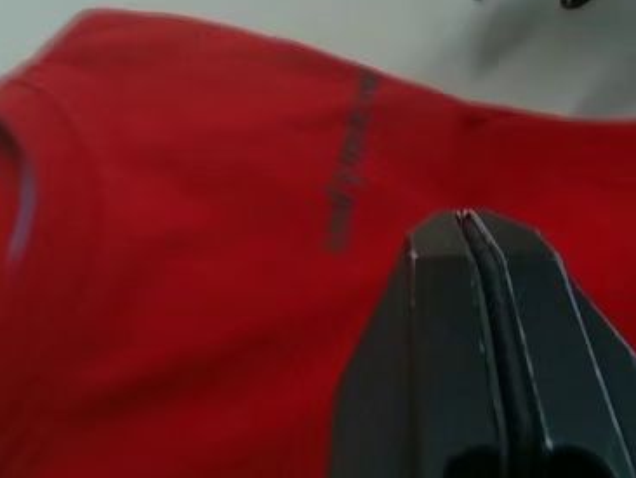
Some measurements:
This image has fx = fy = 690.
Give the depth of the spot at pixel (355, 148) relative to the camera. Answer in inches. 8.1 in
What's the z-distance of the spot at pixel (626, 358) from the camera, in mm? 64 mm
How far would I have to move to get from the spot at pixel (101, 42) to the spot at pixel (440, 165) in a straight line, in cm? 12.9 cm
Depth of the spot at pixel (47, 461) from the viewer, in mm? 153 mm
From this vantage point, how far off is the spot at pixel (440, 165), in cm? 20.0 cm
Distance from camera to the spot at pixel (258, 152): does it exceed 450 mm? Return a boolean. false
